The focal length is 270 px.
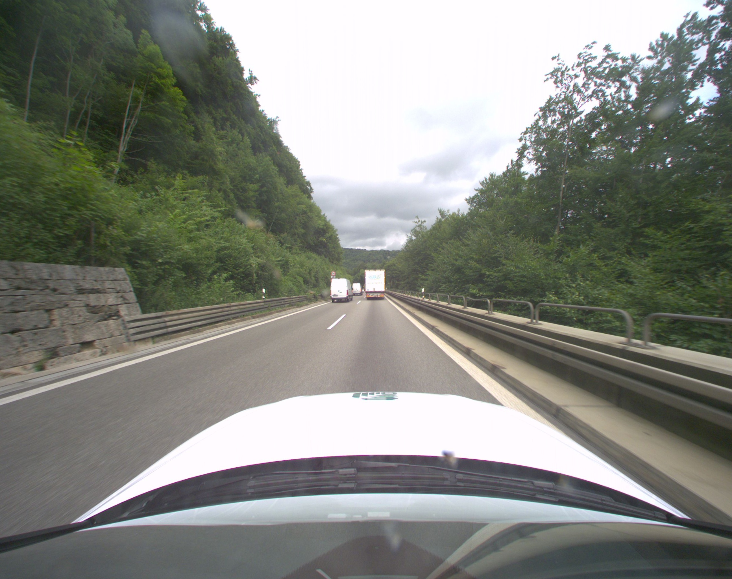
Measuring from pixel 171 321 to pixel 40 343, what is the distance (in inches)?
143

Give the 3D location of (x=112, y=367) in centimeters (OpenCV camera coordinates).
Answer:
(-526, 160, 557)

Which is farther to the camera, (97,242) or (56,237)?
(97,242)

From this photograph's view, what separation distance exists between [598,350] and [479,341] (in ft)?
12.1

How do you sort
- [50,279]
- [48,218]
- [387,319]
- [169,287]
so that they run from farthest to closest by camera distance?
[387,319] → [169,287] → [48,218] → [50,279]

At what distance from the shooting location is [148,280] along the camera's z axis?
8.84 m

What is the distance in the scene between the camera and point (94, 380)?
4.87 meters

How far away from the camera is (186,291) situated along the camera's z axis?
12.1 meters

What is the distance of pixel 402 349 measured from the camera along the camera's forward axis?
6958 millimetres

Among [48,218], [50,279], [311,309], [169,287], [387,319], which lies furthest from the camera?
[311,309]

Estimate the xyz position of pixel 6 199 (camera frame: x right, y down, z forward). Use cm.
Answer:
(-731, -175, 549)

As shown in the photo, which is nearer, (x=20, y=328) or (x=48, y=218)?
(x=20, y=328)

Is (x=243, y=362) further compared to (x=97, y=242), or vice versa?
(x=97, y=242)

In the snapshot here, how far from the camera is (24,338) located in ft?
16.8

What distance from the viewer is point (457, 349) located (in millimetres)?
6708

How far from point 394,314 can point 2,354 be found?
13923 millimetres

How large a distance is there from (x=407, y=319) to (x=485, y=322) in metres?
7.21

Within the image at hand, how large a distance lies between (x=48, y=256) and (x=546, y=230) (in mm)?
30502

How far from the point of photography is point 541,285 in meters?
14.4

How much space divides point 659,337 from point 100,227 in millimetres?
16424

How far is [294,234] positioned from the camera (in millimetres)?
59477

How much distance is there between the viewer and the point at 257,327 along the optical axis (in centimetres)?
1149

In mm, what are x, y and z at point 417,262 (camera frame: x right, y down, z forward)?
(10265, -5580, 60671)
